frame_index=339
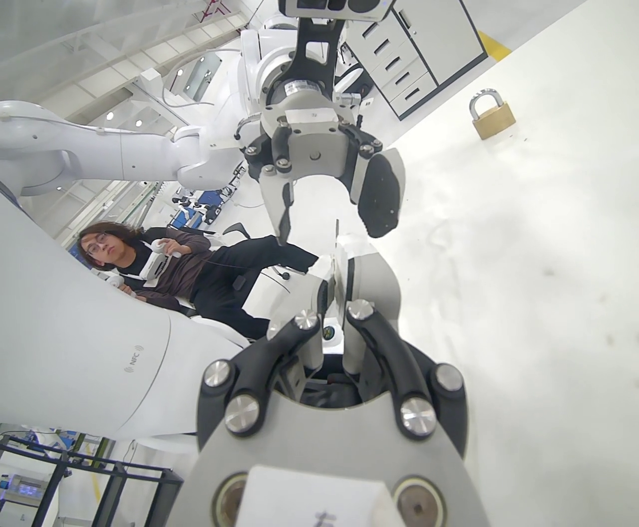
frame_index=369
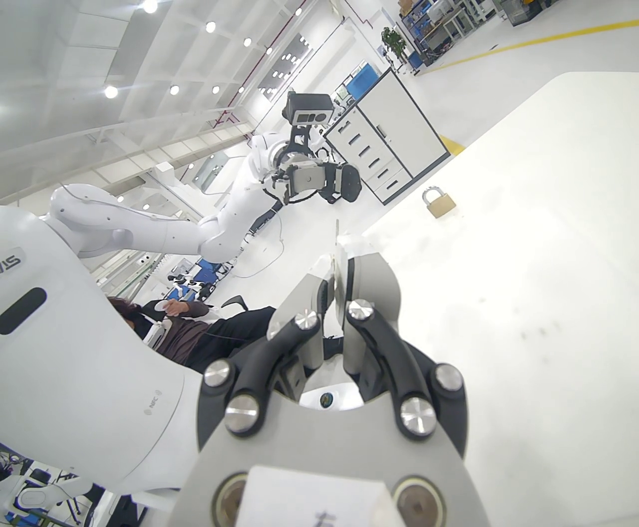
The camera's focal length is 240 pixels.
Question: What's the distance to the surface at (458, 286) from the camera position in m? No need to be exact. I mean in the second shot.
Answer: 0.33 meters

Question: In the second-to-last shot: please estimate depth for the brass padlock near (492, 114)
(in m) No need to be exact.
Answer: 0.31 meters

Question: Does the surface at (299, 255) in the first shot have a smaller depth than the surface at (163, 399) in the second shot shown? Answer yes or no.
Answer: No

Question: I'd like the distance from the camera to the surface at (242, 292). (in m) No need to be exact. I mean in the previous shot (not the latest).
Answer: 1.21 meters

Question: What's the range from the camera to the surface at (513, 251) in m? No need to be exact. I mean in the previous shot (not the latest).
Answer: 0.23 meters

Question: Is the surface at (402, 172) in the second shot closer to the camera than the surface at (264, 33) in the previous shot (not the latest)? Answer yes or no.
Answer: No

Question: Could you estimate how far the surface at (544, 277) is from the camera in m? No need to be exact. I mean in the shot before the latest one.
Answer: 0.20 meters

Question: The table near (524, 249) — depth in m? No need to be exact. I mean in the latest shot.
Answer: 0.29 meters

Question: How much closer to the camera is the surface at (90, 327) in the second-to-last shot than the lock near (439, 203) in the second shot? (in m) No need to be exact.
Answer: 0.16 meters

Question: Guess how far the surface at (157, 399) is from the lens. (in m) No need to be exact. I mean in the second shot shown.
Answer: 0.37 meters

